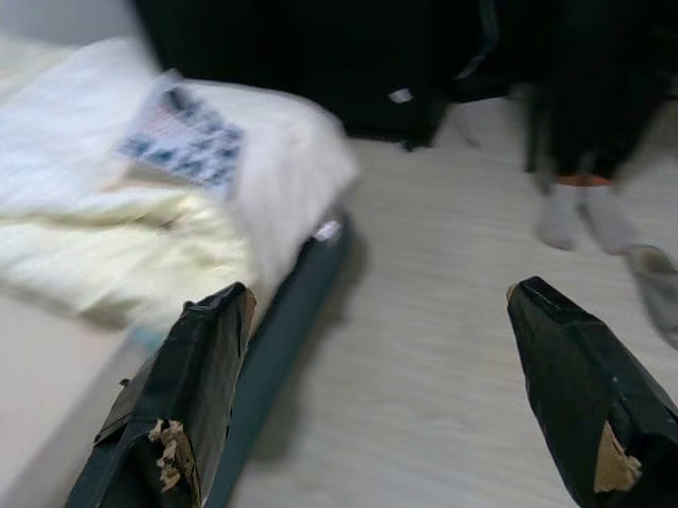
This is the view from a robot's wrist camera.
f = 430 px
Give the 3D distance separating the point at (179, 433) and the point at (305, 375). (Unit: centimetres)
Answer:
Approximately 87.9 centimeters.
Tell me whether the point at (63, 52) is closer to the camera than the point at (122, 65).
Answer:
No.
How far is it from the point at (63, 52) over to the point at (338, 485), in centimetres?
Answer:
Approximately 113.6 centimeters.
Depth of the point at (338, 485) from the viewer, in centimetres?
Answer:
Approximately 77.8 centimeters.
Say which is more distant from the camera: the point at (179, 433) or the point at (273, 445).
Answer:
The point at (273, 445).
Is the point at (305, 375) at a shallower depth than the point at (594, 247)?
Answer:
Yes.
